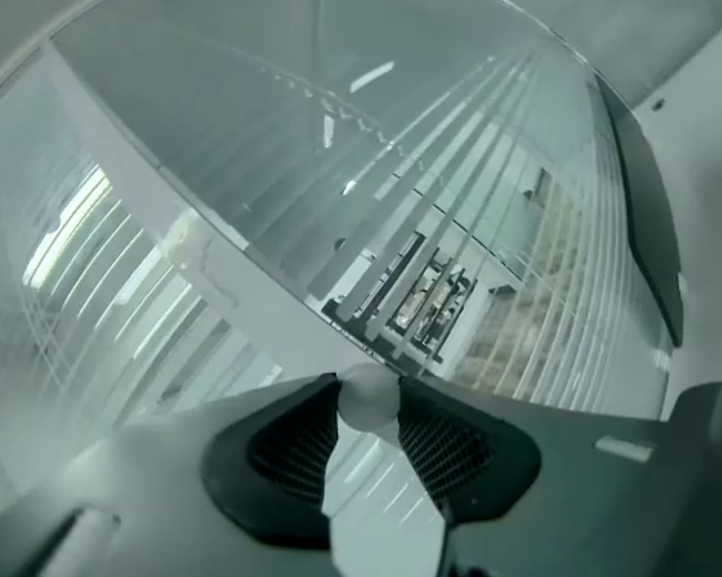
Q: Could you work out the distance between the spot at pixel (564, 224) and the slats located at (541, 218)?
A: Roughly 1.5 in
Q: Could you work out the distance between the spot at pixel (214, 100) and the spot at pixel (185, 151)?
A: Roughly 2.6 in
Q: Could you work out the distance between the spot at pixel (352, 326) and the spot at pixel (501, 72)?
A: Roughly 17.5 in
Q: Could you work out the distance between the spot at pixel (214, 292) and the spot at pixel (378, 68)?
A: Roughly 11.1 in
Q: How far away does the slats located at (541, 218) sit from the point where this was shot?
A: Roughly 7.6 in
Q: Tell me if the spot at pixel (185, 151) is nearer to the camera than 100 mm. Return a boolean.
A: False
